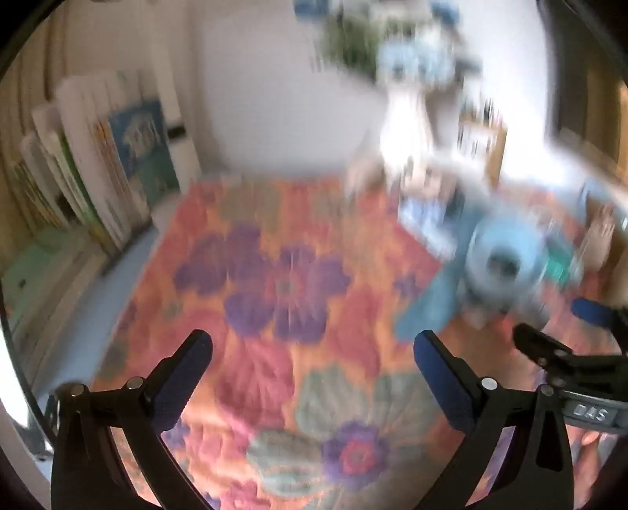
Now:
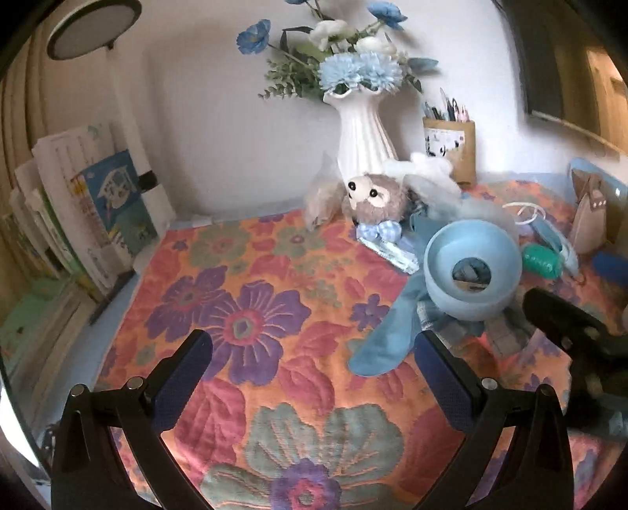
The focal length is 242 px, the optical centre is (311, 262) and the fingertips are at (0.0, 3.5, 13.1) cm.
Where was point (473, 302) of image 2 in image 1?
[501, 292]
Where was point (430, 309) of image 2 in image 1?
[463, 291]
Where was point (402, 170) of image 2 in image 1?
[442, 159]
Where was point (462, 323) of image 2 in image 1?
[490, 307]
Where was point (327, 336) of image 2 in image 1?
[371, 303]
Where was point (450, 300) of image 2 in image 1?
[482, 287]
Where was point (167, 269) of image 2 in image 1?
[194, 223]
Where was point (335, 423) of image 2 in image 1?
[382, 385]
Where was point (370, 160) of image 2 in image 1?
[412, 143]
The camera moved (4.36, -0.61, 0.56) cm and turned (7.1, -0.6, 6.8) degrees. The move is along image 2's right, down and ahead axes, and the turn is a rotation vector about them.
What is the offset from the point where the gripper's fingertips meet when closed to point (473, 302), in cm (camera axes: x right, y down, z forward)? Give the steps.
Match in image 1: (501, 292)
Lens distortion: too large to triangulate
Estimated depth ≈ 11.8 cm
Right of the camera ≈ 9.6 cm
Down from the camera ≈ 2.4 cm
Offset = (right, down, depth) − fingertips = (9.6, 2.4, 11.8) − (0.0, 3.5, 13.1) = (9.6, -1.1, -1.3) cm
Between the fingers? no
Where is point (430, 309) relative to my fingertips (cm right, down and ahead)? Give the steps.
Match in image 1: (463, 291)
Lens distortion: too large to triangulate
Estimated depth ≈ 13.9 cm
Right of the camera ≈ 7.6 cm
Down from the camera ≈ 3.0 cm
Offset = (right, down, depth) − fingertips = (7.6, 3.0, 13.9) − (0.0, 3.5, 13.1) = (7.6, -0.5, 0.8) cm
Between the fingers? no
